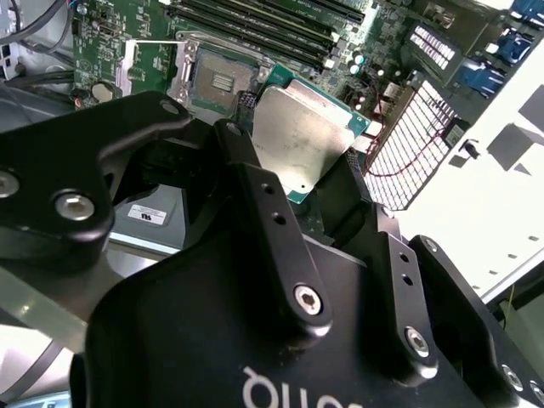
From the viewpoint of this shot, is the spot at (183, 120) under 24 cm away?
Yes
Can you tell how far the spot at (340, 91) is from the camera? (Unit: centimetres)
33.0 cm
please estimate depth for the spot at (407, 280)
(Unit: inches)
3.7 in
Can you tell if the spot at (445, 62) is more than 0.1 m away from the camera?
Yes
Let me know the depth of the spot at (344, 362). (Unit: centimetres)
6.9 cm
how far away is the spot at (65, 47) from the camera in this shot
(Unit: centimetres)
33.0 cm
